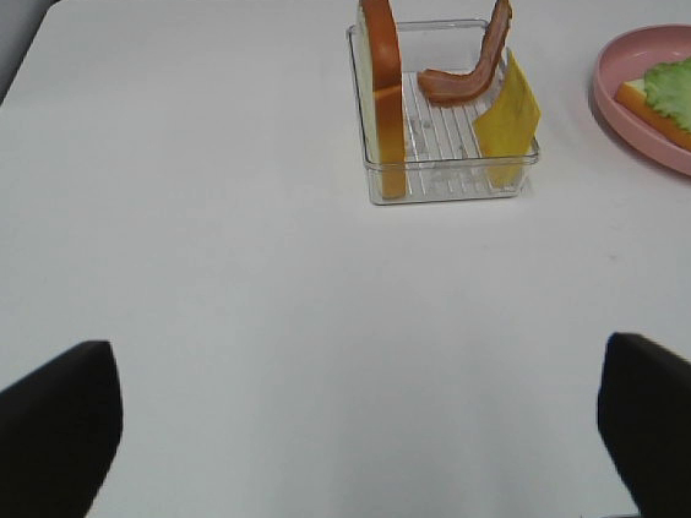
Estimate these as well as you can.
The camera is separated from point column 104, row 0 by 66.5 cm.
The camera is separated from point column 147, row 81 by 57.9 cm.
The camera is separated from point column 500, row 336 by 41.2 cm.
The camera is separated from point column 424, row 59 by 59.9 cm.
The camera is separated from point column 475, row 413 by 37.9 cm.
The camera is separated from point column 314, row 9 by 65.7 cm.
